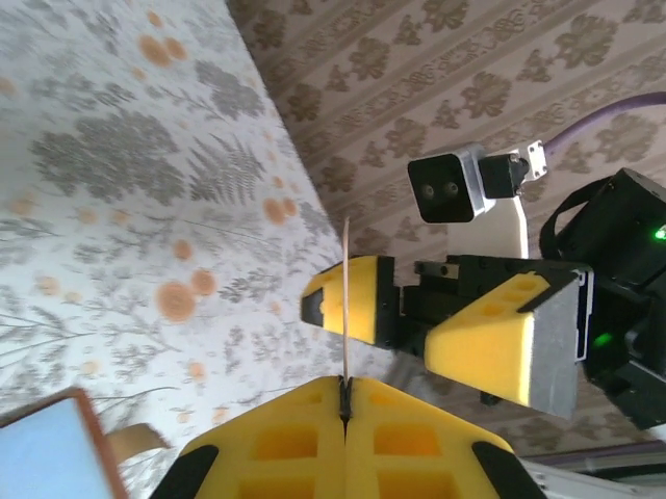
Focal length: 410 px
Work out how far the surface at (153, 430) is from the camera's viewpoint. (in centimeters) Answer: 31.7 cm or so.
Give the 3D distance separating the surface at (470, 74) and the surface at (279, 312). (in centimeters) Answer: Roughly 44.4 cm in a straight line.
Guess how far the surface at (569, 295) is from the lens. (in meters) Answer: The surface at (569, 295) sits about 0.159 m away.
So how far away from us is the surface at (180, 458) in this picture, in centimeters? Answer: It's 6.1 cm away.
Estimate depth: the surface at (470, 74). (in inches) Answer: About 23.5 in.
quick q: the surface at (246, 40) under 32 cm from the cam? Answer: no
